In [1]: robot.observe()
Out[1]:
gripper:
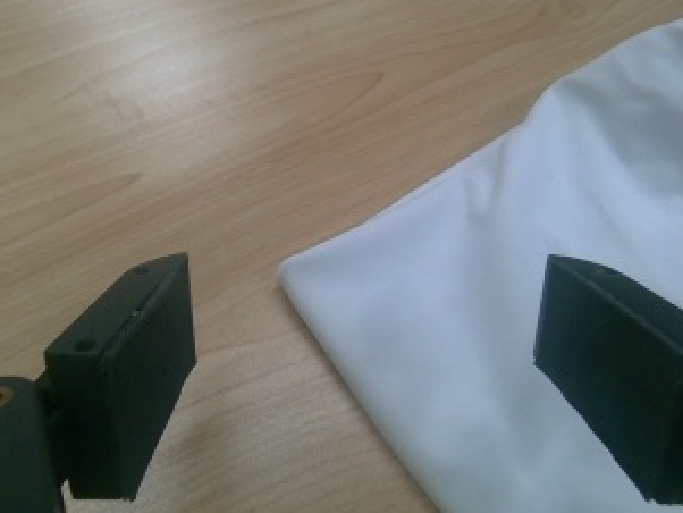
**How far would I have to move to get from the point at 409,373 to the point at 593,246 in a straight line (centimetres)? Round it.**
approximately 7cm

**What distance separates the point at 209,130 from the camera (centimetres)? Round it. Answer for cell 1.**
approximately 17cm

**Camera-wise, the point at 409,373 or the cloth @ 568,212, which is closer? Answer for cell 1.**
the point at 409,373

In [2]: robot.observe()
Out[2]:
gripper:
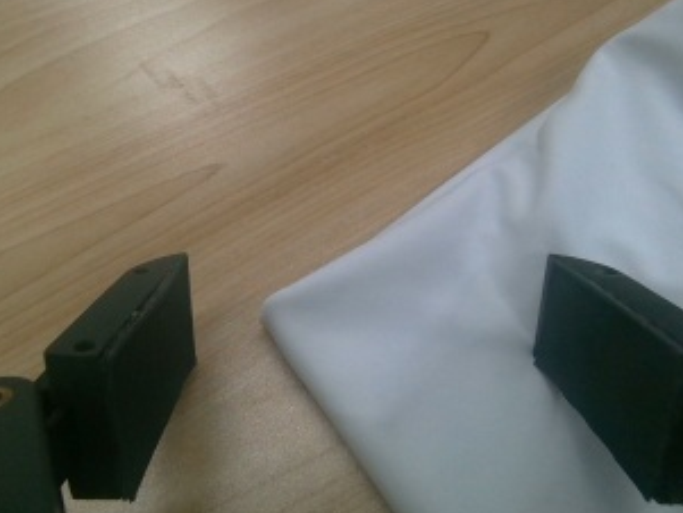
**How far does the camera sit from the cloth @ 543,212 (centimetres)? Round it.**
approximately 11cm

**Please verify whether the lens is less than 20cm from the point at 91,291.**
yep

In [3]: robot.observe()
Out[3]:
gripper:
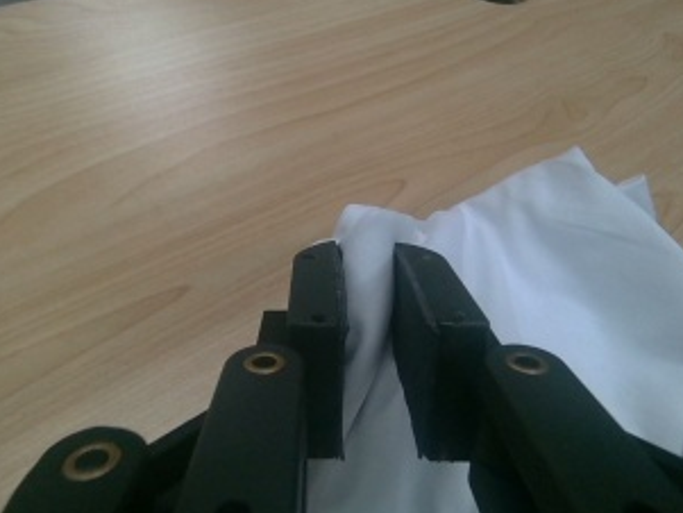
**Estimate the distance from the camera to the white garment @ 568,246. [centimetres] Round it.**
approximately 20cm

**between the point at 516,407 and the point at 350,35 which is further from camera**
the point at 350,35

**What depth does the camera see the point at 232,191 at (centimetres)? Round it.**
approximately 20cm

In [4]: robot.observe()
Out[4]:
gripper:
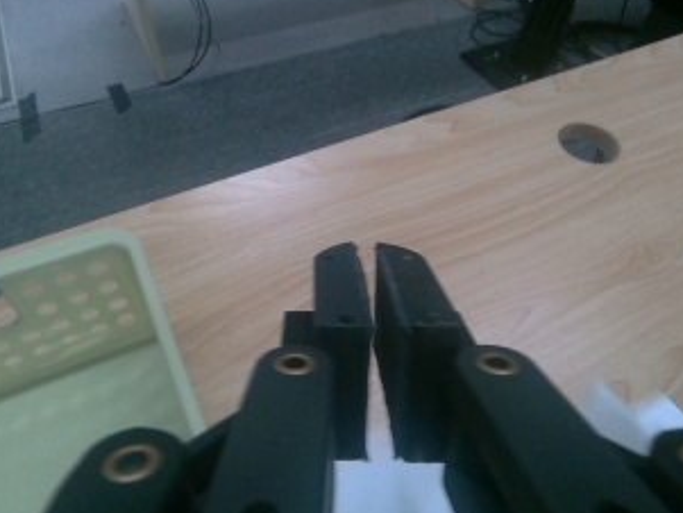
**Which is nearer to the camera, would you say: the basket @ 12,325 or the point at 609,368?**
the basket @ 12,325

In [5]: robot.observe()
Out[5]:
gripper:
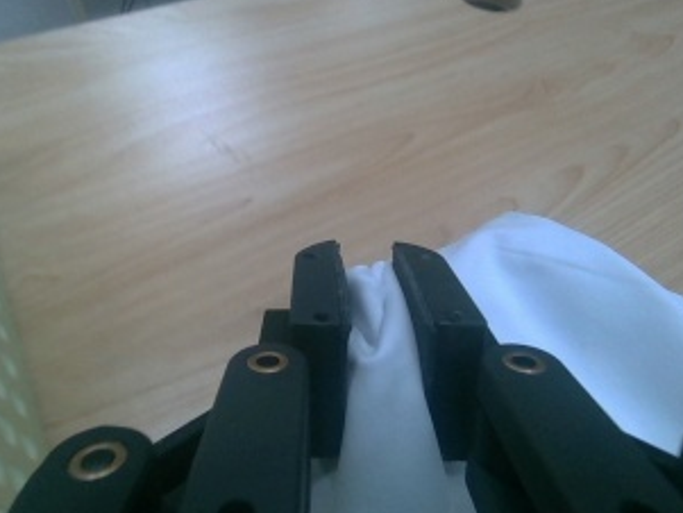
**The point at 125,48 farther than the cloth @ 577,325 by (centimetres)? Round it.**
approximately 14cm

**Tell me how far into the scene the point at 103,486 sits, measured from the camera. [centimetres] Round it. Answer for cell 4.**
approximately 5cm

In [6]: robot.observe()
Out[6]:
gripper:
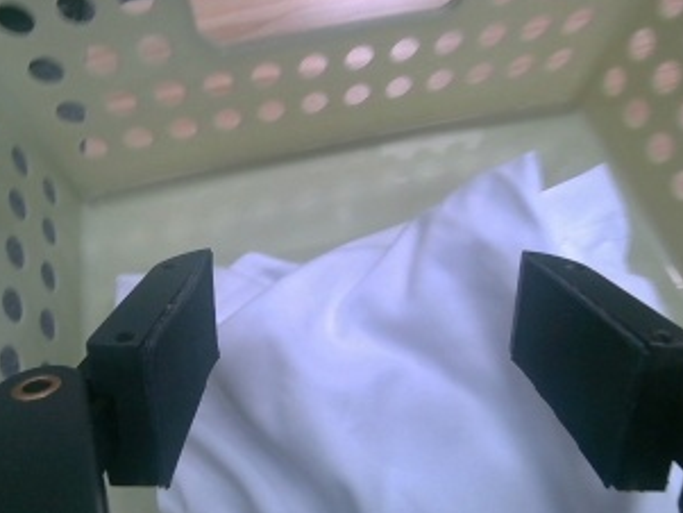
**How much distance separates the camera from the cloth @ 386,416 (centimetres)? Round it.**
approximately 11cm

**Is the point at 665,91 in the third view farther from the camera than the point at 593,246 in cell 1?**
yep

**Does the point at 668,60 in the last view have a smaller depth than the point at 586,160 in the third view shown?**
yep

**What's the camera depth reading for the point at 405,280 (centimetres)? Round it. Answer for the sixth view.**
approximately 13cm

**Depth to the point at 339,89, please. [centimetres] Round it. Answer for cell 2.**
approximately 15cm

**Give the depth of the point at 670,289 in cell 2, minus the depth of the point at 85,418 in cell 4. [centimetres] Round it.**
-14cm

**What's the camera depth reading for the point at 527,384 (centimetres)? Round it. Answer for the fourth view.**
approximately 7cm

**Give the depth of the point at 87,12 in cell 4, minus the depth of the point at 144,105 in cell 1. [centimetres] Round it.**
158cm

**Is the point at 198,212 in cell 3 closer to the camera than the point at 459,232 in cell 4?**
yep

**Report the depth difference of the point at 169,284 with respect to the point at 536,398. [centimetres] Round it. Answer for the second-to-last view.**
approximately 14cm

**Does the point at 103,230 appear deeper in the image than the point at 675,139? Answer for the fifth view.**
nope

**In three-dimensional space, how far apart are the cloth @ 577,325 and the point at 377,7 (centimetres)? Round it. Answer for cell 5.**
approximately 28cm

